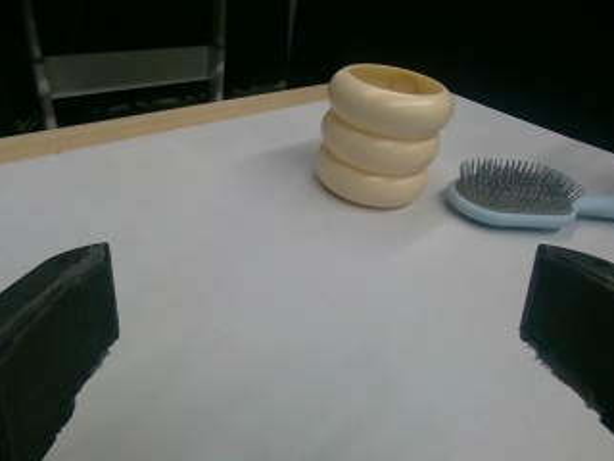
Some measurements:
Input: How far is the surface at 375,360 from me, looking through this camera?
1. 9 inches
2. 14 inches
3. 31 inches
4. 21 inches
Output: 1.
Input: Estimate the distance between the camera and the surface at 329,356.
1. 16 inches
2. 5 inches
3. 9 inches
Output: 3.
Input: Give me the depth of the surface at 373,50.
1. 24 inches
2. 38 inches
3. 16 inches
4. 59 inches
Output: 4.
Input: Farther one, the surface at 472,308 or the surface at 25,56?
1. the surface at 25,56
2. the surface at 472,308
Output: 1.
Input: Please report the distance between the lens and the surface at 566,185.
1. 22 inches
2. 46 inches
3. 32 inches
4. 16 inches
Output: 4.
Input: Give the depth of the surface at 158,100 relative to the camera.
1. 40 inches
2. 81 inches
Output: 2.
